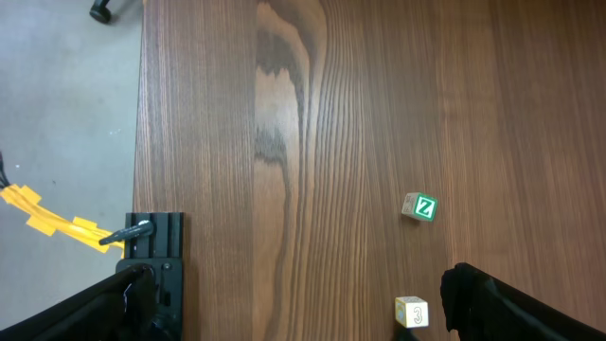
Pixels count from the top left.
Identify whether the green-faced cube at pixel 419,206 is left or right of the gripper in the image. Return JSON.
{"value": "right"}

